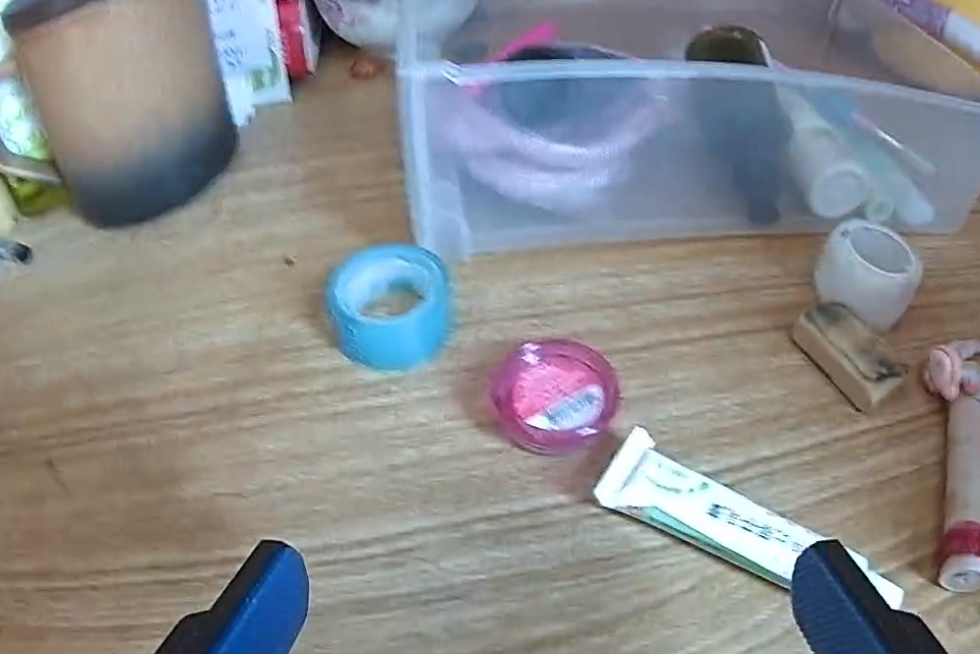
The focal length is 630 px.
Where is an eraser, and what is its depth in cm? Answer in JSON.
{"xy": [831, 335], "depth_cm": 19.3}
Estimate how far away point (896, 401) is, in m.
0.191
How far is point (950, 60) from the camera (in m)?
0.232
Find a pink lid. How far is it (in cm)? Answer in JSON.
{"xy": [553, 394], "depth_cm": 17.1}
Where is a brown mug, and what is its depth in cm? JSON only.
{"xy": [113, 54], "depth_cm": 16.7}
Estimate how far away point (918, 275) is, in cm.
19.6
